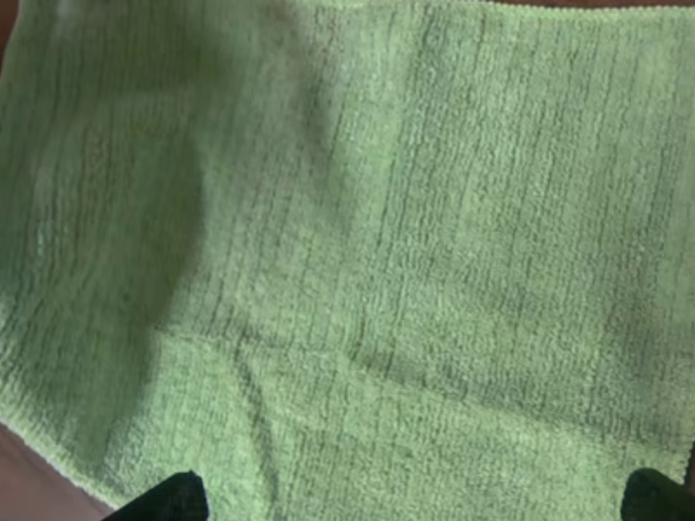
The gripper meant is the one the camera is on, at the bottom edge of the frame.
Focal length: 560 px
How much left-right adjustment before the fingers are lined up with the cloth at column 321, row 269 (centimeters)? -> 3.6 to the left
How deep is the cloth at column 321, row 269 relative to the fingertips, in the gripper's pointing direction (centimeters)? -> 14.2
